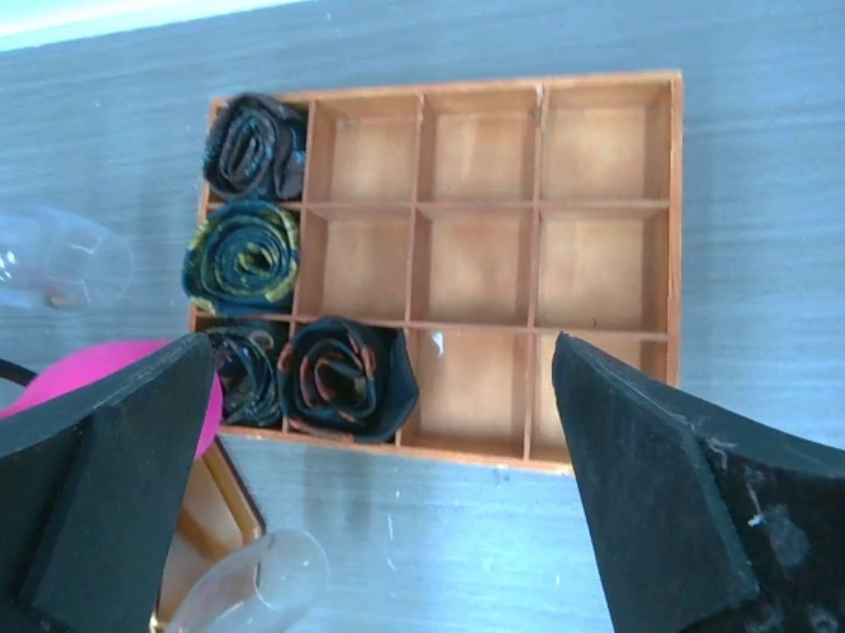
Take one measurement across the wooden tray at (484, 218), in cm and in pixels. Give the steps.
Real span ≈ 25.8 cm
Edges: (301, 264), (679, 274)
Apparent span = √((679 - 301)² + (274 - 264)²) = 378 px
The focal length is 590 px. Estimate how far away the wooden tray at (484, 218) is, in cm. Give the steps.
Depth = focal length · real span / apparent span = 590 · 25.8 / 378 = 40.3 cm
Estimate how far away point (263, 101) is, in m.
0.435
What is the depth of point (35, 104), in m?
0.583
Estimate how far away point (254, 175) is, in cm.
43.6
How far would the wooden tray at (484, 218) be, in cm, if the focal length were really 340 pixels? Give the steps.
Depth = focal length · real span / apparent span = 340 · 25.8 / 378 = 23.2 cm
